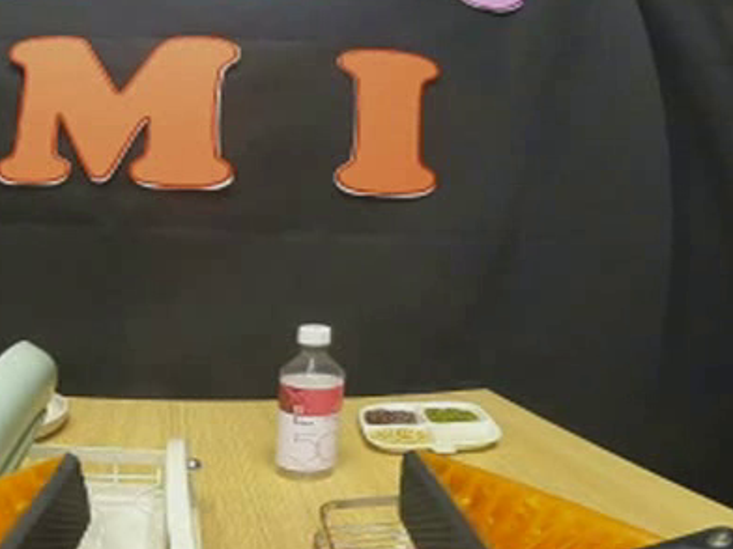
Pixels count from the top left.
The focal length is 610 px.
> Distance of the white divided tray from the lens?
72.4 centimetres.
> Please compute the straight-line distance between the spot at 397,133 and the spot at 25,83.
57.0 centimetres.
